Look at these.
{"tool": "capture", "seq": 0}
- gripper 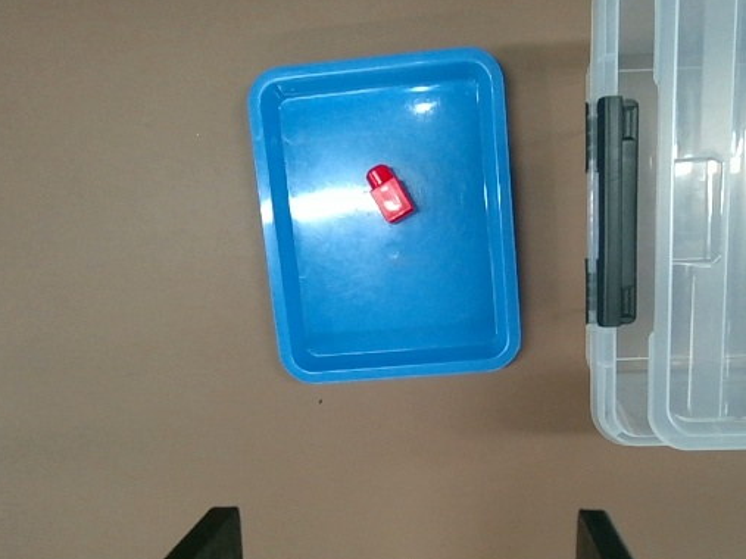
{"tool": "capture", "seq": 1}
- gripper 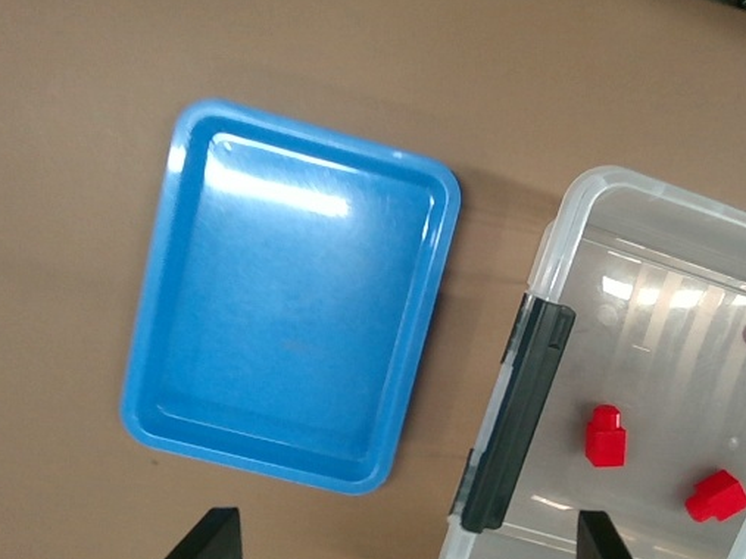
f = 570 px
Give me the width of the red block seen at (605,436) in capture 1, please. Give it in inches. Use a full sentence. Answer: A grasp on the red block seen at (605,436) in capture 1 requires a jaw opening of about 1.6 inches.
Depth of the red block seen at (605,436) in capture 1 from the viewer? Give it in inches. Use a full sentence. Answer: The distance between the lens and the red block seen at (605,436) in capture 1 is 21.8 inches.
